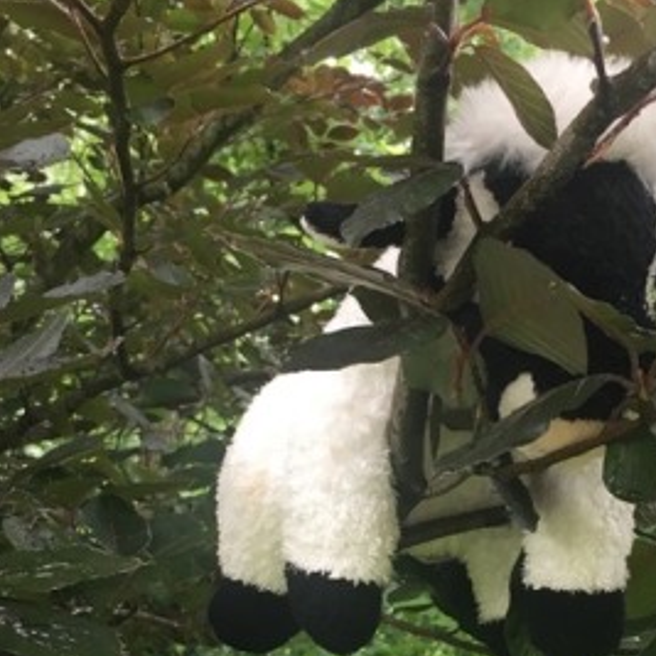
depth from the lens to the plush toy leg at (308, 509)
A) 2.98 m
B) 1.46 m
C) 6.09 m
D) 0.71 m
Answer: D
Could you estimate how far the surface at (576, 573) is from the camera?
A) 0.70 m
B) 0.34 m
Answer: A
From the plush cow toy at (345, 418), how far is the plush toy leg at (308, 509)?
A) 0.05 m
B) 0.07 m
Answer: A
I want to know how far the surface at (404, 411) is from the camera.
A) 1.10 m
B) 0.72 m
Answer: B
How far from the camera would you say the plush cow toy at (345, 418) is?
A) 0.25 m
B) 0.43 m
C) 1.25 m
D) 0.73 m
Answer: D
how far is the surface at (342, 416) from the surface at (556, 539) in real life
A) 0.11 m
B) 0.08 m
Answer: A
